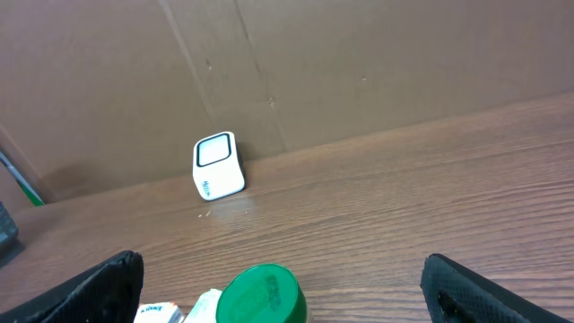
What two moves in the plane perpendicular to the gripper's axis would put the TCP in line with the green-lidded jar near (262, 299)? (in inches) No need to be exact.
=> left by 1 inch / down by 5 inches
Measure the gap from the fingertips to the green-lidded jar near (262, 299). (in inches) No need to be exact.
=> 6 inches
